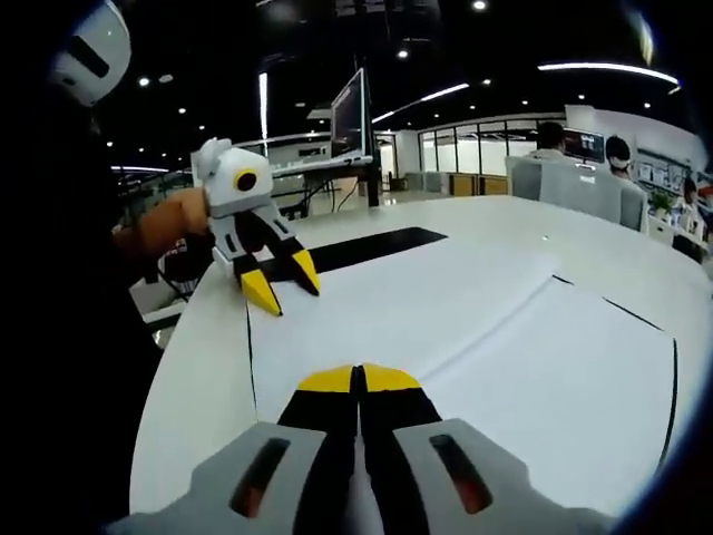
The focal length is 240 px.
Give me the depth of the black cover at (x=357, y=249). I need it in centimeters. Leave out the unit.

36.0

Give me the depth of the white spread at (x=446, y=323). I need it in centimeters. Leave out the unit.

17.0

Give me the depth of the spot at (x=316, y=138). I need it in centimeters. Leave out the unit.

534.3

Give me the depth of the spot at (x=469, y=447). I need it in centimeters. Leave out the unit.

4.2

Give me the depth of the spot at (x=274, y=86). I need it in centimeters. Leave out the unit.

309.3

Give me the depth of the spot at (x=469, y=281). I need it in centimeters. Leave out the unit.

22.7

